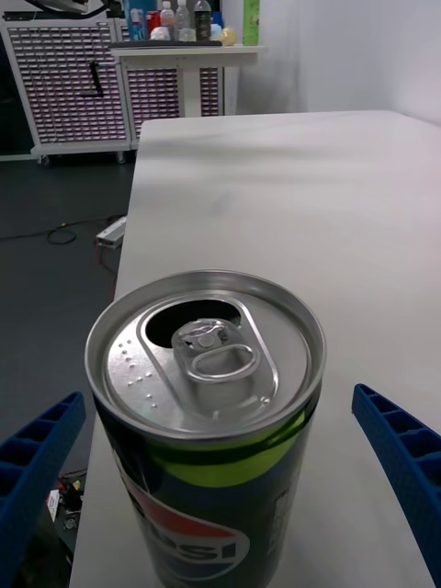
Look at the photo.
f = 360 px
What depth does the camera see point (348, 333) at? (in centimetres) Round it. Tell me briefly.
In this image, the depth of point (348, 333) is roughly 23 centimetres.
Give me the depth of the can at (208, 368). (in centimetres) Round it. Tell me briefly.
Relative to the camera, the can at (208, 368) sits at a depth of 8 centimetres.
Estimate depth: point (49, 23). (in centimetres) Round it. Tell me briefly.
From the viewpoint of this photo, point (49, 23) is 260 centimetres away.
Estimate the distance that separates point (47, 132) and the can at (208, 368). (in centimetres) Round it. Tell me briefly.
distance from point (47, 132) to the can at (208, 368) is roughly 355 centimetres
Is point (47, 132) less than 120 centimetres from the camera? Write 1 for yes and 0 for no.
0
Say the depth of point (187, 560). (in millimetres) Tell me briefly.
Along the camera's viewing axis, point (187, 560) is 92 millimetres out.
